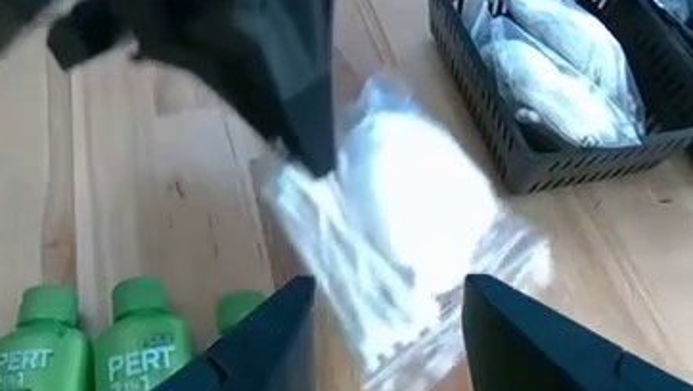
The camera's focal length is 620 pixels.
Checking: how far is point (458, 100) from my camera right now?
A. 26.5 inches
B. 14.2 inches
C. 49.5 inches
B
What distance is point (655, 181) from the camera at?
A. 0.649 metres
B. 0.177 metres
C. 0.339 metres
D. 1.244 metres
C
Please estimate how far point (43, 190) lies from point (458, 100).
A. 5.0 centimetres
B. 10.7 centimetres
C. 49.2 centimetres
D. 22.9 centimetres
D
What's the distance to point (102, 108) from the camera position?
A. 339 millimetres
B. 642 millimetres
A
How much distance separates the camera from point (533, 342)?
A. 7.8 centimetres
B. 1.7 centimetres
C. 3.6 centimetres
A
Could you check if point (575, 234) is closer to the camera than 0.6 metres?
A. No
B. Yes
B
